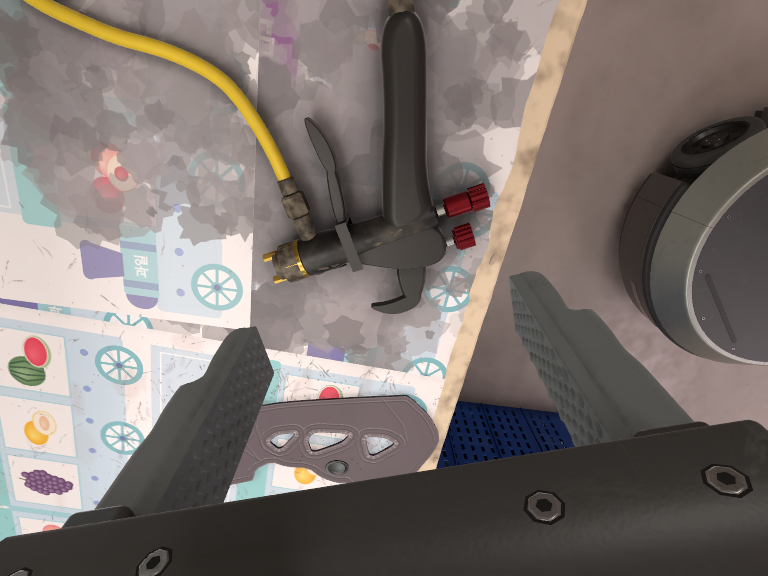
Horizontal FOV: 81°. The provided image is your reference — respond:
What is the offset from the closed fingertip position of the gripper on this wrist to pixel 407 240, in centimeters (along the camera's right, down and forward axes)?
(1.7, -4.7, 17.7)

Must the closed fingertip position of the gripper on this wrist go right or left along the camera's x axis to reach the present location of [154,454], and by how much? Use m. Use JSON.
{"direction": "left", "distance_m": 0.051}

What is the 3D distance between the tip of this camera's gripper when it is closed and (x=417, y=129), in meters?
0.188

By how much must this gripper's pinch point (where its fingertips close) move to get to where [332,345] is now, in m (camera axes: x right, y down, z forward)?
(-0.046, 0.037, 0.245)

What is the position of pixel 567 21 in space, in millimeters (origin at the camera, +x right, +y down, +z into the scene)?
(119, -173, 295)

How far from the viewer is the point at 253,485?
466mm

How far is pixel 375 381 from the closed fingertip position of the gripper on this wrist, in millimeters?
270

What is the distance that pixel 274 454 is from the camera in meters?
0.445

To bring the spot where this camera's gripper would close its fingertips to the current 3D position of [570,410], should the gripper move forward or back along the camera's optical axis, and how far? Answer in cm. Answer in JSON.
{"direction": "back", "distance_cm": 5.4}

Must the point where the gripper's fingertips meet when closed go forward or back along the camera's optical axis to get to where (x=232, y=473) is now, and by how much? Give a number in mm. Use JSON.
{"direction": "back", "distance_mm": 35}

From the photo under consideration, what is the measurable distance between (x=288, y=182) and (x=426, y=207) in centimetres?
9.9

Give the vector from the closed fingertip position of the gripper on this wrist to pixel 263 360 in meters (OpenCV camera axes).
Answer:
(-0.041, 0.011, -0.001)

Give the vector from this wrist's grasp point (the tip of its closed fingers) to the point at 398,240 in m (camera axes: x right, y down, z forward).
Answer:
(0.010, -0.047, 0.177)

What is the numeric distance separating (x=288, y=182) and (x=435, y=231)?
0.360ft

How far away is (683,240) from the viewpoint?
0.900 metres

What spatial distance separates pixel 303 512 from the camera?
6.1 cm

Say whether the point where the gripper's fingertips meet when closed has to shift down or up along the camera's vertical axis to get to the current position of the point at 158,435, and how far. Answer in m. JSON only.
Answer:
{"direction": "down", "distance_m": 0.022}

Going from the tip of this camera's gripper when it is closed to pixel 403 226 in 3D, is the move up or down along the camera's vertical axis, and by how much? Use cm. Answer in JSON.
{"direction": "up", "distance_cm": 5.7}

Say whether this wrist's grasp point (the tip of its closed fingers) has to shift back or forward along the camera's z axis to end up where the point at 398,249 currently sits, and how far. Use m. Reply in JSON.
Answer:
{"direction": "forward", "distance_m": 0.180}

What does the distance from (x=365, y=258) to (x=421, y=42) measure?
0.146 meters
